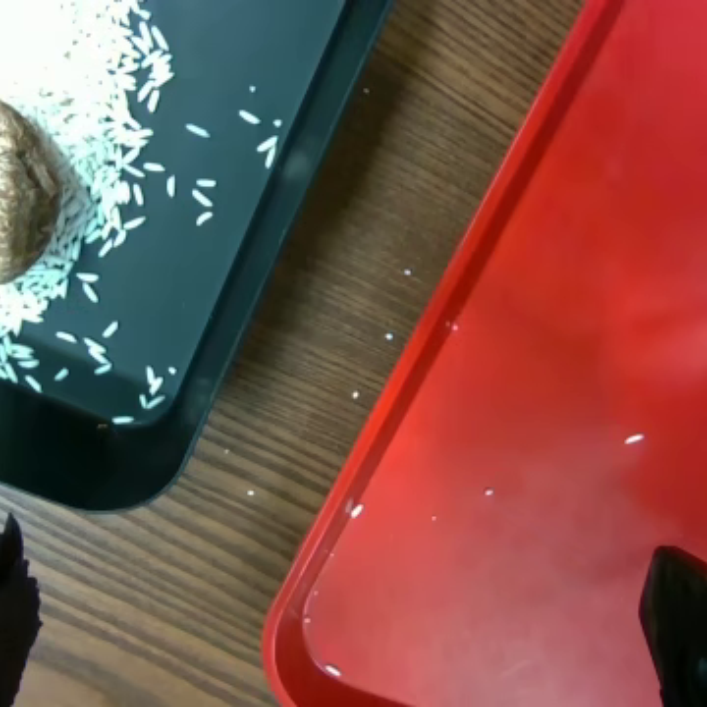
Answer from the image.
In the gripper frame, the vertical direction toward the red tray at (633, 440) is down.
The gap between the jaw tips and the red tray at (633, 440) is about 173 millimeters.
